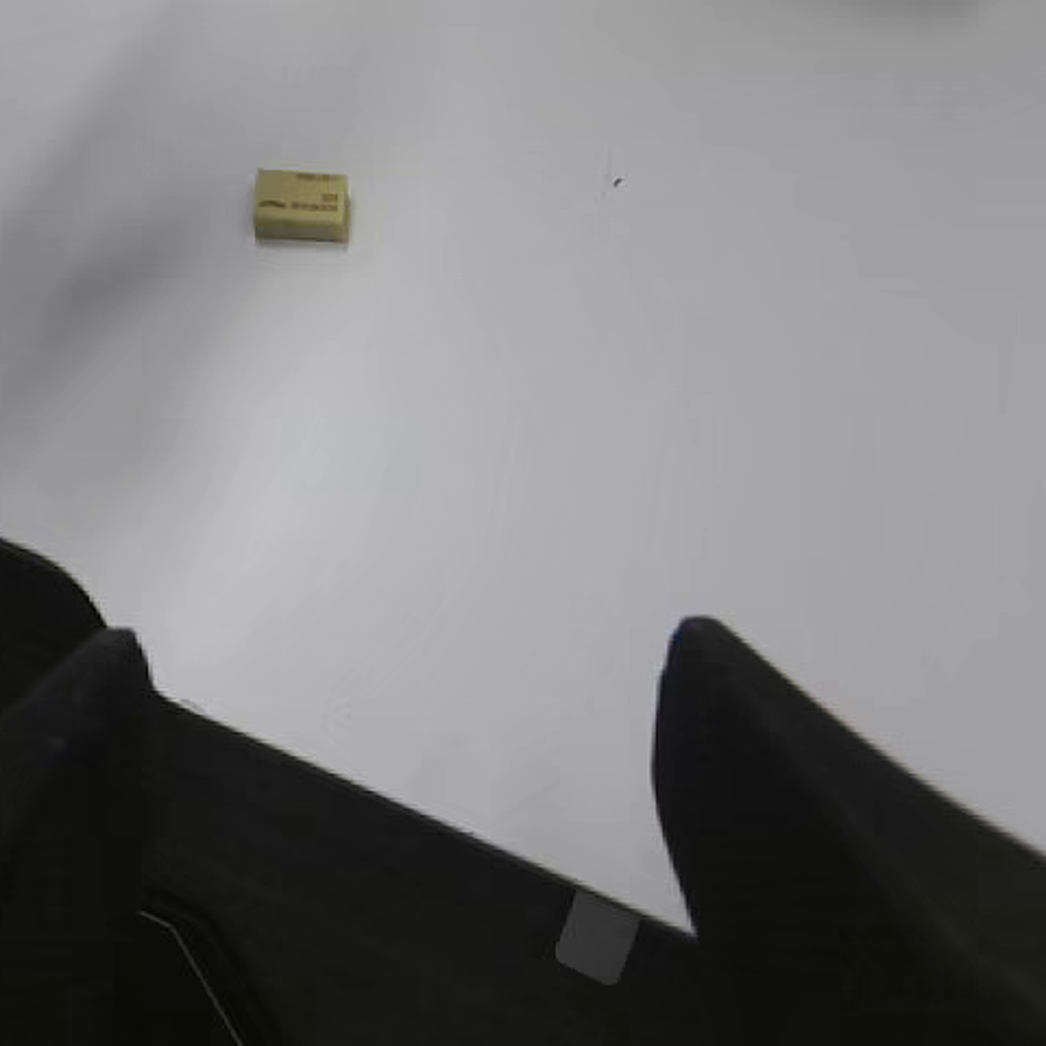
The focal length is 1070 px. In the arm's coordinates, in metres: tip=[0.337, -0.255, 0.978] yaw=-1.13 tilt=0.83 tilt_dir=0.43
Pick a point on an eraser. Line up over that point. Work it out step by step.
Eraser: at (301, 205)
Where the gripper would land: (391, 907)
Error right in the image: about -0.032 m
Error up in the image: about 0.207 m
Image right, in the arm's axes = (cos(yaw), sin(yaw)) = (cos(-1.13), sin(-1.13)) = (0.427, -0.904)
Image up, in the arm's axes = (-sin(yaw), cos(yaw)) = (0.904, 0.427)
Move = error right * image right + error up * image up = -0.032 * (0.427, -0.904) + 0.207 * (0.904, 0.427) = (0.173, 0.117) m
Goal = tip + move = (0.337, -0.255) + (0.173, 0.117) = (0.510, -0.138) m
Distance to move = sqrt(0.173^2 + 0.117^2) = 0.209 m
Already lined up (within 0.02 m)? 0.209 >= 0.02, so no
